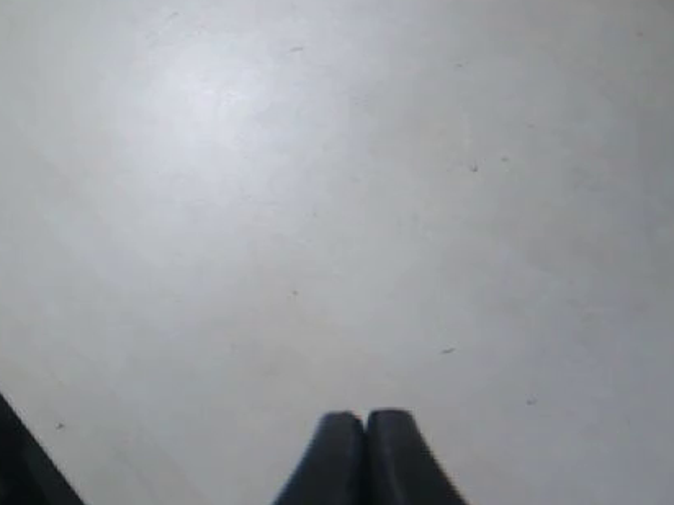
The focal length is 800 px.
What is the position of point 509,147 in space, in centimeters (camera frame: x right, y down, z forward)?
(7.7, -4.7, 35.8)

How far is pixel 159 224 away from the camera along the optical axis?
41.7 cm

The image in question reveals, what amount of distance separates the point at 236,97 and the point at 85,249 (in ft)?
0.368

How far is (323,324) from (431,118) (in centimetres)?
10.9

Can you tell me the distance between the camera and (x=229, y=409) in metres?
0.371

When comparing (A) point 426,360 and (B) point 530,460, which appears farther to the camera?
(A) point 426,360

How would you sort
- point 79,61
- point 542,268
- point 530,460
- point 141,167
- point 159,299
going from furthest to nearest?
1. point 79,61
2. point 141,167
3. point 159,299
4. point 542,268
5. point 530,460

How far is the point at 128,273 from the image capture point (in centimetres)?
41.4

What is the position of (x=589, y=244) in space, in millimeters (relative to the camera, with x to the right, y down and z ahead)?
(105, -3, 332)

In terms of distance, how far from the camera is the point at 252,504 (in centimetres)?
35.3

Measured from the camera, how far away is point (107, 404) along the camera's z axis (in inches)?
15.60

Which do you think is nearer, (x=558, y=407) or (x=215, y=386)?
(x=558, y=407)

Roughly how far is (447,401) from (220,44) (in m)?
0.230

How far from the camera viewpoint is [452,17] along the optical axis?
390 millimetres

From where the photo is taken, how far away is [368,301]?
361 mm

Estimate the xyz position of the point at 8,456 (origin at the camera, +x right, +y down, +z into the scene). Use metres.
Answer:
(-0.209, 0.131, 0.525)

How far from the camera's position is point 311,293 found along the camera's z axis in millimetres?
373

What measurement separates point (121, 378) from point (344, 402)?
11.8 centimetres

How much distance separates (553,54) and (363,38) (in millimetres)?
96

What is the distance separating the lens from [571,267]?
1.089 ft

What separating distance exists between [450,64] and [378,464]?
311 mm

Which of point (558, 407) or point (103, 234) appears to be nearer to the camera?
point (558, 407)

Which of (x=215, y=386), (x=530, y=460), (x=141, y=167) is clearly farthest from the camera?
(x=141, y=167)
